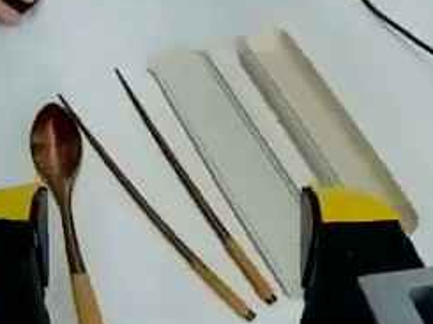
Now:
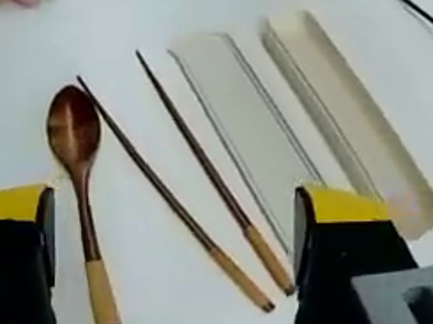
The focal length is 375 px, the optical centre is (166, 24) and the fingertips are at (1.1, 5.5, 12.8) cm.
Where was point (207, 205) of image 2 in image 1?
[188, 219]
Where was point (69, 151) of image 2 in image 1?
[52, 168]
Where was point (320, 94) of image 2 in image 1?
[296, 110]
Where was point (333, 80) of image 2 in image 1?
[309, 96]
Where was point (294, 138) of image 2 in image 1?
[271, 153]
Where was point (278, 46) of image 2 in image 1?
[255, 64]
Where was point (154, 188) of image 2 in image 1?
[135, 203]
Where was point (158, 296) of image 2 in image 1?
[142, 308]
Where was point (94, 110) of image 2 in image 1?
[76, 127]
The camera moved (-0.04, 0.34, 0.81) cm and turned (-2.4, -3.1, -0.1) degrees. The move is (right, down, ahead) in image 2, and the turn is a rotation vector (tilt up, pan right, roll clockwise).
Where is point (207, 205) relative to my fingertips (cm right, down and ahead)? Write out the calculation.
Same point in image 1: (188, 219)
Lens distortion: too large to triangulate
Estimated depth ≈ 24.2 cm
Right of the camera ≈ 2.9 cm
Down from the camera ≈ 12.8 cm
Offset = (right, down, depth) - fingertips = (2.9, 12.8, 24.2) - (1.1, 5.5, 12.8) = (1.8, 7.3, 11.4) cm
Between the fingers? no
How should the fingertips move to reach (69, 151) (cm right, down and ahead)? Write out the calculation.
Same point in image 1: (52, 168)
Lens distortion: too large to triangulate
Estimated depth ≈ 24.9 cm
Right of the camera ≈ -6.8 cm
Down from the camera ≈ 9.0 cm
Offset = (right, down, depth) - fingertips = (-6.8, 9.0, 24.9) - (1.1, 5.5, 12.8) = (-7.9, 3.5, 12.1) cm
Between the fingers? no
